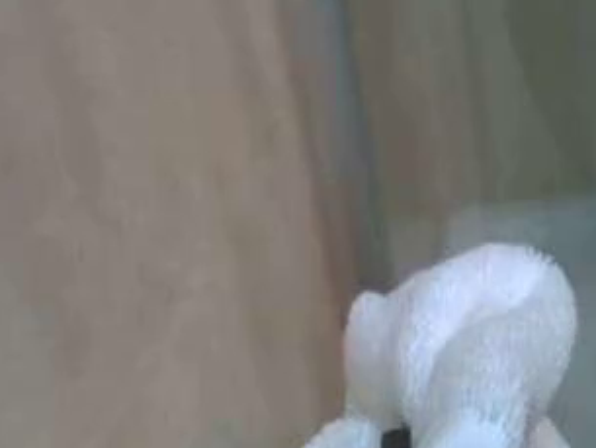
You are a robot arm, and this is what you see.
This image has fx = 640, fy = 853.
Estimate how far from the lens pixel <335, 24> is. Give it in m.
From where the picture was taken, pixel <335, 24> is about 0.475 m away.
how far pixel <192, 374> from pixel <380, 161>
Give it in m.
Taking depth into account, pixel <192, 374> and pixel <380, 161> are 0.274 m apart.
Give me the depth of pixel <192, 374>. Give it in m.
Pixel <192, 374> lies at roughly 0.276 m from the camera.
Where along the depth axis is pixel <403, 247>, counting from the camera in m?
Pixel <403, 247> has a depth from the camera of 0.534 m.
Which object, pixel <208, 179> or pixel <14, 257>, has more distance to the camera?
Comparing how far pixel <208, 179> and pixel <14, 257> are from the camera, the farther is pixel <208, 179>.
What's the camera depth reading for pixel <380, 161> in m?
The distance from the camera to pixel <380, 161> is 0.512 m.
How far into the scene is pixel <477, 49>, counting from the camera in m?
Seen from the camera, pixel <477, 49> lies at a depth of 0.487 m.
